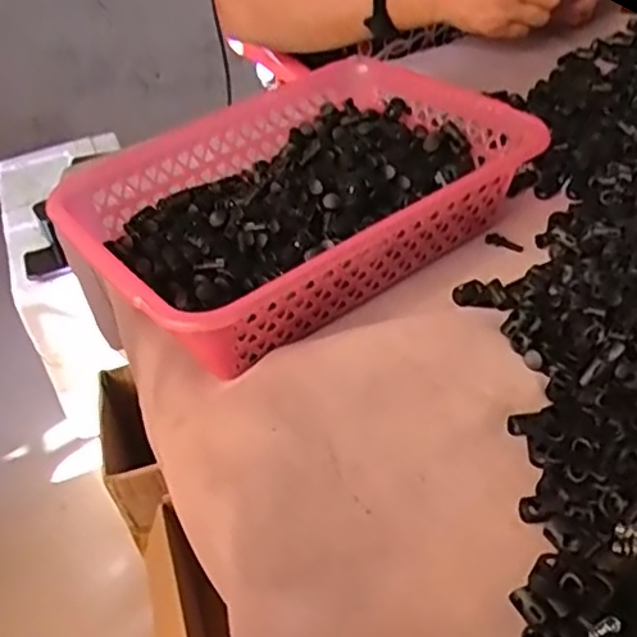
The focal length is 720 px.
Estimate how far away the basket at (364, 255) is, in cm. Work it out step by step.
Endpoints: (97, 321), (541, 119)
Actual size: about 34.6 cm
Size in pixels = sqrt((541 - 97)^2 + (321 - 119)^2) = 488 px
Depth = focal length * actual size / size in pixels = 720 * 34.6 / 488 = 51.0 cm
